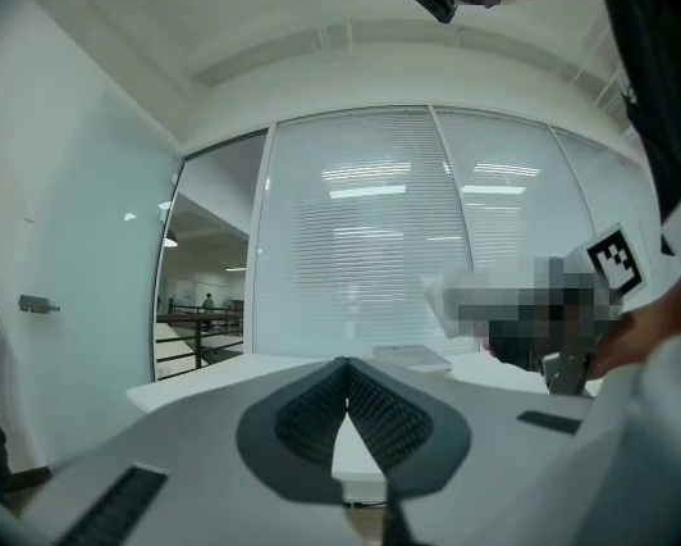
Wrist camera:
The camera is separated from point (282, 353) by 84 centimeters.
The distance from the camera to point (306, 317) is 86 centimeters.
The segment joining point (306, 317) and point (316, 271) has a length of 22 centimeters.
